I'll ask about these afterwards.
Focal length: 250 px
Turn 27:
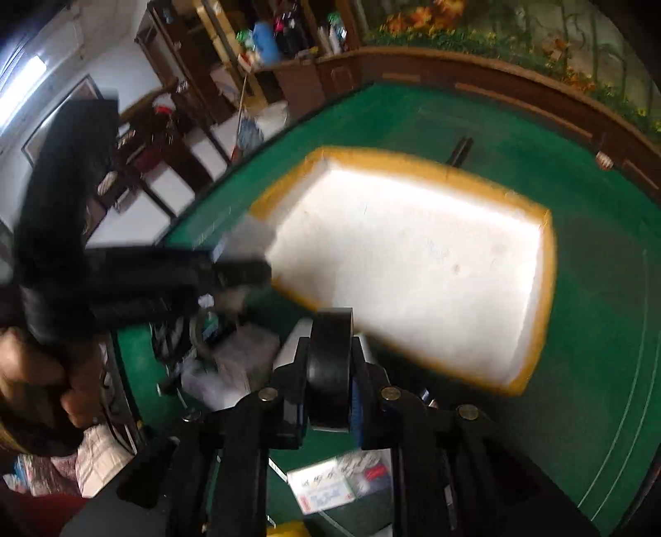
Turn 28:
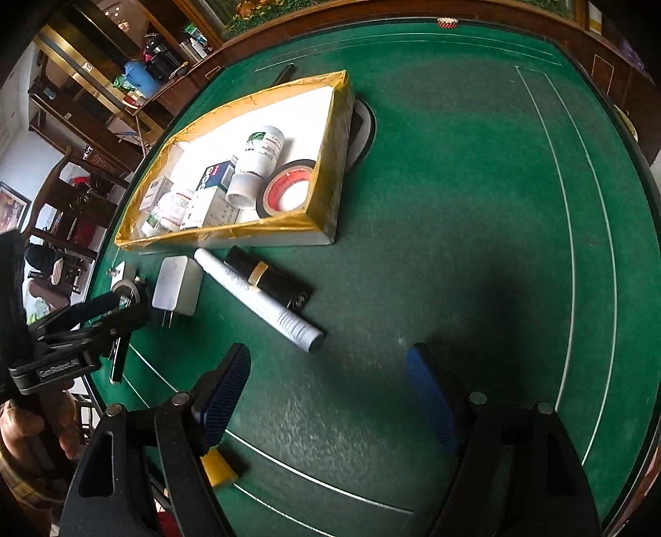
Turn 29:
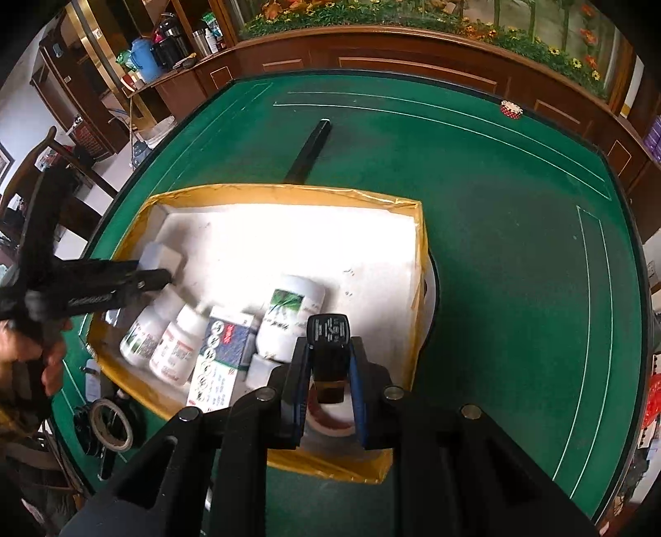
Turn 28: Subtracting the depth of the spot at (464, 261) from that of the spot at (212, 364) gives 3.9 cm.
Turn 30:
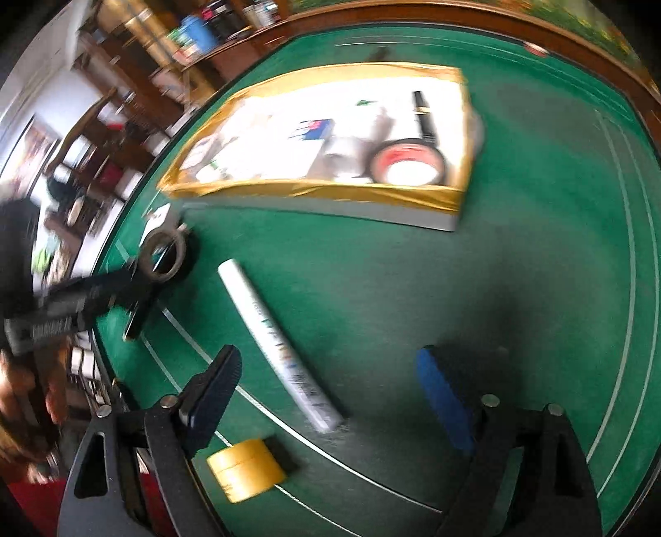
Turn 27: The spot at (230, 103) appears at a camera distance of 292.2 cm.
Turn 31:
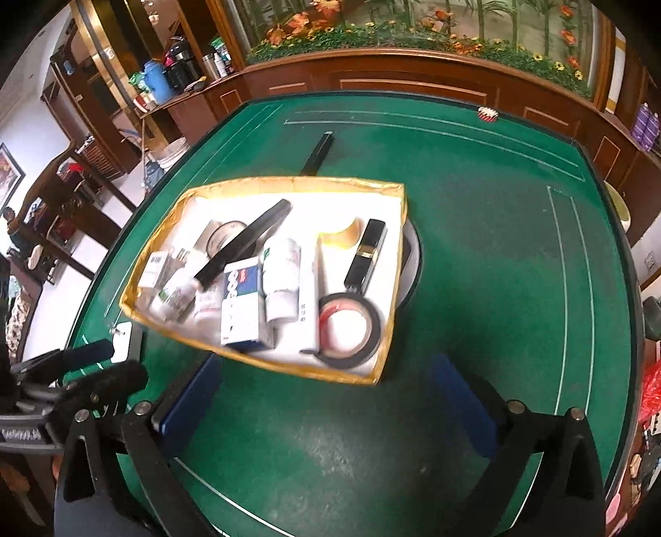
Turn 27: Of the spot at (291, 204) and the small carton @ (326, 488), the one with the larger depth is the spot at (291, 204).
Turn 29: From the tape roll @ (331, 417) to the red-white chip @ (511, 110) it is 45.4 cm.
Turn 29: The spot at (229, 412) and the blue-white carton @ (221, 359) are 8.2 cm apart.
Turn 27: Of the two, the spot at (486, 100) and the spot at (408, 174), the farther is the spot at (486, 100).
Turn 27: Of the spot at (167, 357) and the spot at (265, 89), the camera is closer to the spot at (167, 357).
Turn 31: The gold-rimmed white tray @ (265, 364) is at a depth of 16.8 cm.
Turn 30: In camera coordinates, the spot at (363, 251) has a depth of 16.9 cm.
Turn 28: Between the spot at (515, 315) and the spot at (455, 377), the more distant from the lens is the spot at (515, 315).
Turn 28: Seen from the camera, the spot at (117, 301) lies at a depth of 18.7 cm.
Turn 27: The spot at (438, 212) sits 22.8 cm from the camera.
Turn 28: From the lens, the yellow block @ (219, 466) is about 12.5 cm away.
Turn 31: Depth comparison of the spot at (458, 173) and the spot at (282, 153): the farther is the spot at (282, 153).
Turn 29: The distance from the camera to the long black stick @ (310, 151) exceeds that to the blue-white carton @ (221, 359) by 10.5 cm.
